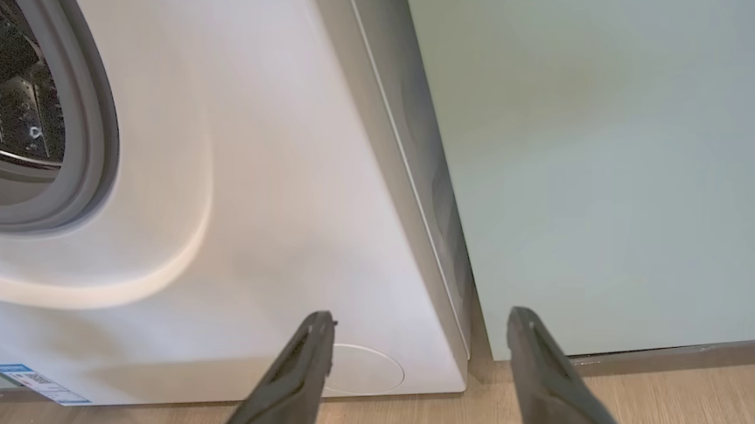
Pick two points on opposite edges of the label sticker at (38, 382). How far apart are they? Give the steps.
Actual size ≈ 10.4 cm
Endpoints: (4, 364), (76, 403)
Size in pixels = √((76 − 4)² + (403 − 364)²) = 82 px
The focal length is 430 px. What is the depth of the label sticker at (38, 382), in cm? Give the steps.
Distance = focal length × actual size / size in pixels = 430 × 10.4 / 82 = 54.5 cm
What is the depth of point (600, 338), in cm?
37.5
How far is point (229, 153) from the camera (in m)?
0.25
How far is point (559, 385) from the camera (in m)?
0.08
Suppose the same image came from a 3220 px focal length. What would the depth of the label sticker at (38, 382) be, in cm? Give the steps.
Distance = focal length × actual size / size in pixels = 3220 × 10.4 / 82 = 408.4 cm
